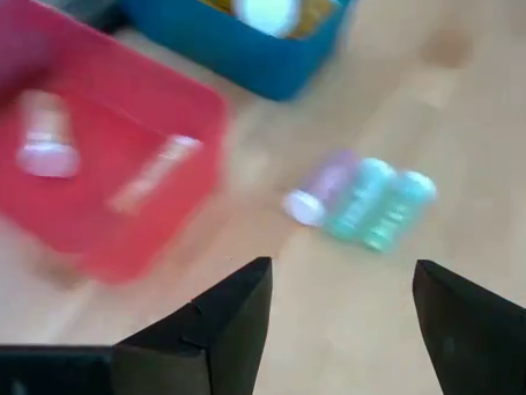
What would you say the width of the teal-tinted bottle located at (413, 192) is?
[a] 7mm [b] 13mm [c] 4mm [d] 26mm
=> [d] 26mm
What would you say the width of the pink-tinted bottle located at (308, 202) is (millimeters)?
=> 25mm
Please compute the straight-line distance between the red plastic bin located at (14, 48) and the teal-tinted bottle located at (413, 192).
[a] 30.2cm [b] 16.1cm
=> [a] 30.2cm
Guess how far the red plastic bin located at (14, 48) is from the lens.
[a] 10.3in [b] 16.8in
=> [a] 10.3in
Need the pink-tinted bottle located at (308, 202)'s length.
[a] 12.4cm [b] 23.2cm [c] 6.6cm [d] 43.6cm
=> [c] 6.6cm
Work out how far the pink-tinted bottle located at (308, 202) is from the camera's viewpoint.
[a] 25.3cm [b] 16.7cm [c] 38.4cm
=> [a] 25.3cm
